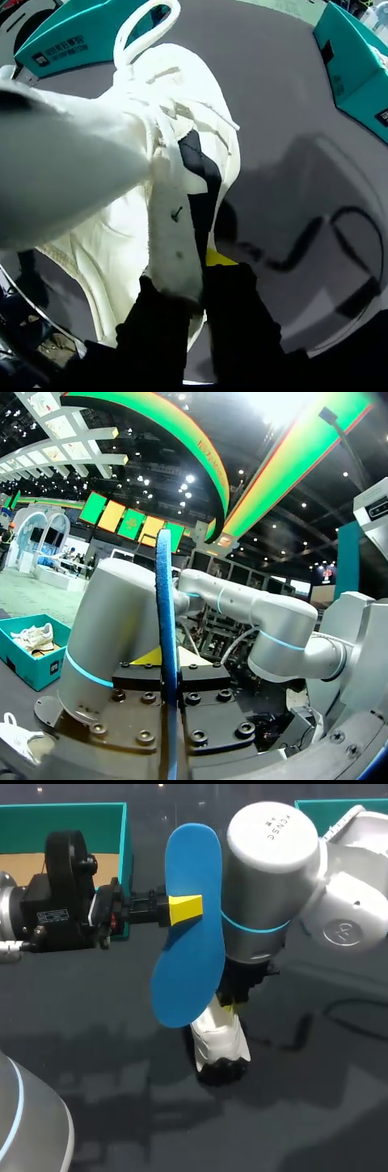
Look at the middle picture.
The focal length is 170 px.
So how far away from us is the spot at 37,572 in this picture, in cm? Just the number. 367.1
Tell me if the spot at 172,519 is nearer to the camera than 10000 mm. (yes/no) yes
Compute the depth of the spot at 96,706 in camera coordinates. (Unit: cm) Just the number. 11.9
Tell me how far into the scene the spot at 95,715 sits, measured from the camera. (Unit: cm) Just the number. 11.9
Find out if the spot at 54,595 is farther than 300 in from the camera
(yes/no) no
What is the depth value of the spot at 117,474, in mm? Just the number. 5080
